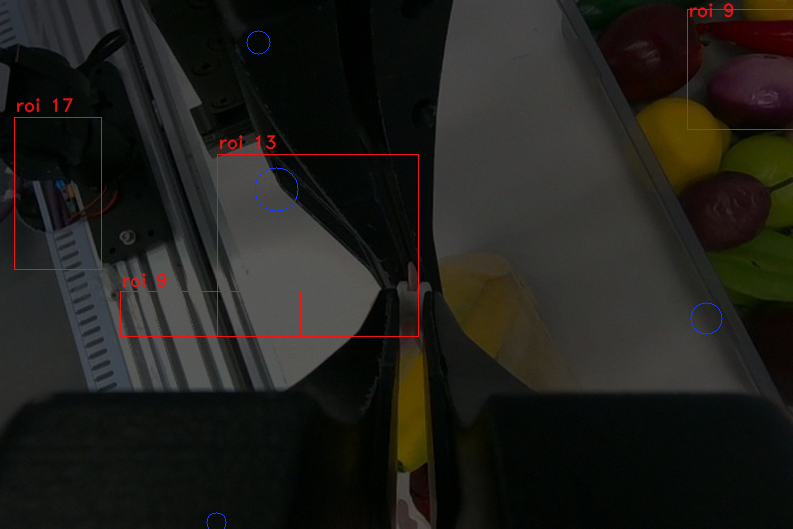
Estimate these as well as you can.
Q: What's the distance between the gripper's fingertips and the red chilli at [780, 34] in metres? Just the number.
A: 0.432
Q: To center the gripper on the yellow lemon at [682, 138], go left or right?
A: right
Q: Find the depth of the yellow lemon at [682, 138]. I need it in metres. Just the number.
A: 0.392
